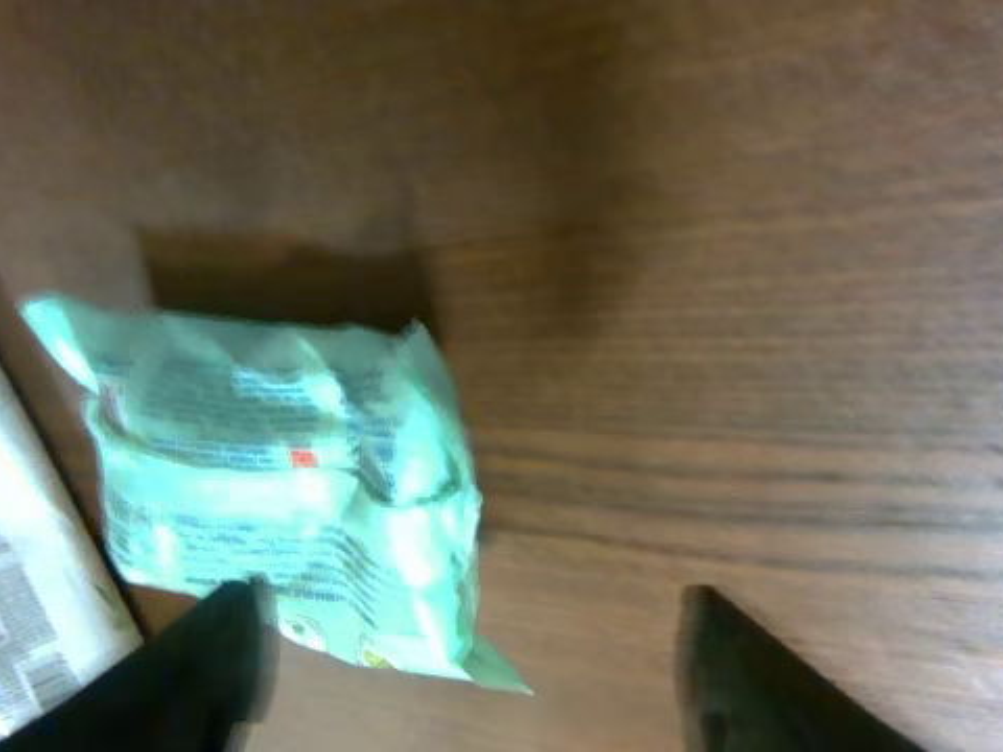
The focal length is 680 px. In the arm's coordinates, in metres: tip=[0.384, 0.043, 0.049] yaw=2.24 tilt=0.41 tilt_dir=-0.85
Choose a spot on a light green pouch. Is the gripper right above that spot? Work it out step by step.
Light green pouch: pixel (281, 439)
Going straight down, the gripper lands at: (566, 432)
Error right in the image: about -0.046 m
Error up in the image: about 0.006 m
Image right, in the arm's axes = (cos(yaw), sin(yaw)) = (cos(2.24), sin(2.24)) = (-0.620, 0.784)
Image up, in the arm's axes = (-sin(yaw), cos(yaw)) = (-0.784, -0.620)
Move = error right * image right + error up * image up = -0.046 * (-0.620, 0.784) + 0.006 * (-0.784, -0.620) = (0.024, -0.040) m
New position = tip + move = (0.384, 0.043) + (0.024, -0.040) = (0.408, 0.003) m
Length of the move = sqrt(0.024^2 + (-0.040)^2) = 0.047 m
Lined up (within 0.02 m)? 0.047 >= 0.02, so no
